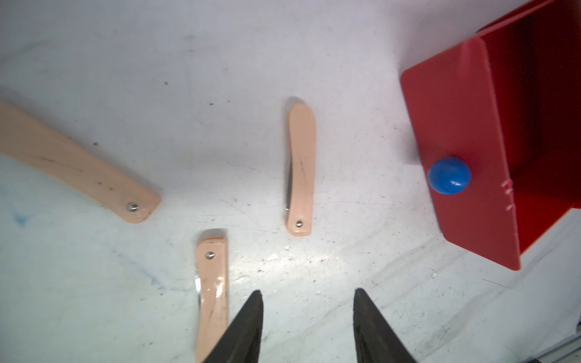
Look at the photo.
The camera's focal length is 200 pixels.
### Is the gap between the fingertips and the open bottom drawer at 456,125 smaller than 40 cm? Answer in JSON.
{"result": true}

